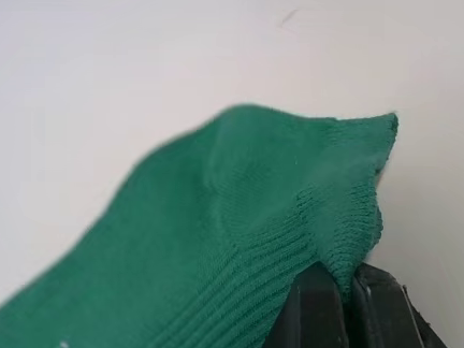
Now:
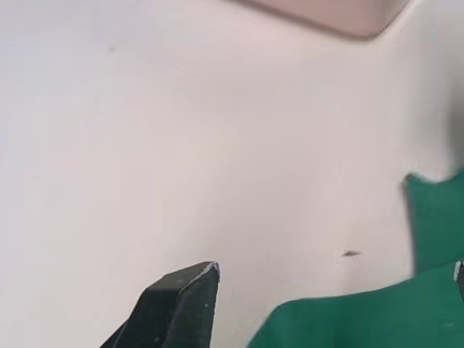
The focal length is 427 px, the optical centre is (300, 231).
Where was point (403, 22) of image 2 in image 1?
out of view
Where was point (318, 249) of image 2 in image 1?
out of view
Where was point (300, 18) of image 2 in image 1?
out of view
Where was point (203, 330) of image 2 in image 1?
on the gripper
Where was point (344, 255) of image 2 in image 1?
out of view
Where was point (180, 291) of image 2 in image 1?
on the gripper
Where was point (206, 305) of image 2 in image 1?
on the gripper
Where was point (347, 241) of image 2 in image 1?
out of view
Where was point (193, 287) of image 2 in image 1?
on the gripper
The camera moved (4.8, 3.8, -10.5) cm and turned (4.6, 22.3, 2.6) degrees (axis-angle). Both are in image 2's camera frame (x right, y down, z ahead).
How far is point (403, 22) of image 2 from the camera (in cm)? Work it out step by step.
Match in image 1: out of view, so can't triangulate
Depth by eye ≈ 38.2 cm
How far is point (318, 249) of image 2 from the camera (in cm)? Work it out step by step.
Match in image 1: out of view, so can't triangulate
Depth by eye ≈ 22.2 cm
